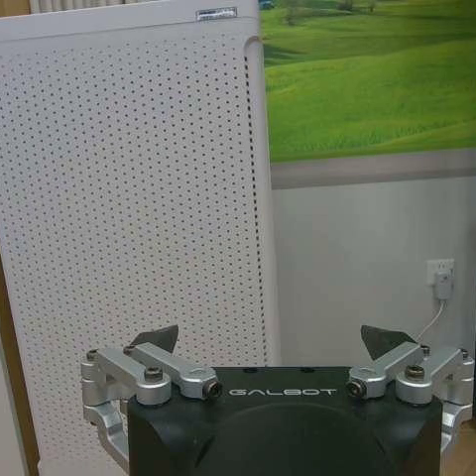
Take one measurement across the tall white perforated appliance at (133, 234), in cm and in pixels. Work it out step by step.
True span ≈ 54.2 cm
Edges: (0, 248), (270, 220)
Span in the image = √((270 − 0)² + (248 − 220)²) = 271 px
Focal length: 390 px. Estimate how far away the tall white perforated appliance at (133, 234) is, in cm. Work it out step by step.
Depth = focal length × true span ÷ span in the image = 390 × 54.2 ÷ 271 = 78.0 cm
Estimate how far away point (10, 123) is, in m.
0.72
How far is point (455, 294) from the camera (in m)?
1.25
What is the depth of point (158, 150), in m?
0.72
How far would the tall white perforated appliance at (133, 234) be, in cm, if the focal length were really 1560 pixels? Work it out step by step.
Depth = focal length × true span ÷ span in the image = 1560 × 54.2 ÷ 271 = 312.0 cm
